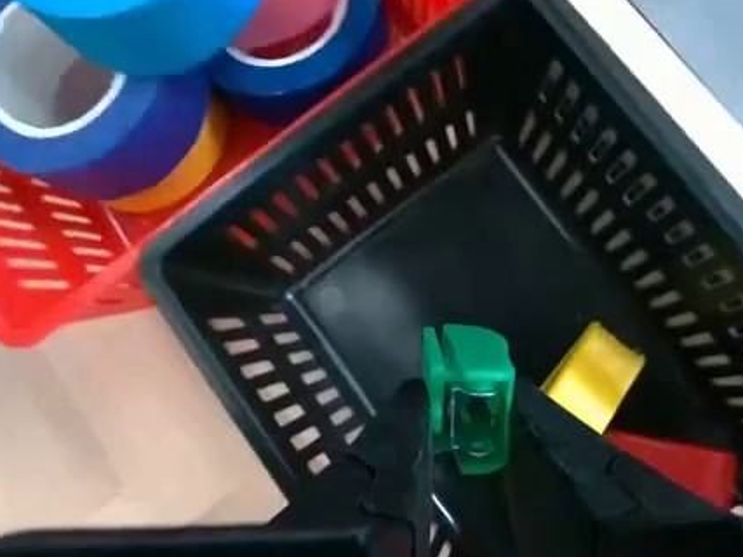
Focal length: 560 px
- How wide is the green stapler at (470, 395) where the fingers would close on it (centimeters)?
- About 1.4 cm.
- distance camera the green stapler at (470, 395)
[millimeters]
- It's about 90 mm away.
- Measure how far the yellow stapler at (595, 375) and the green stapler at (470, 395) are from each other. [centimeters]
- Around 6.9 cm, point to point.
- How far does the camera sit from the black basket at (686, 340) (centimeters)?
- The black basket at (686, 340) sits about 15.6 cm away.
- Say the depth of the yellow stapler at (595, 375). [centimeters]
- Roughly 14.8 cm from the viewpoint.
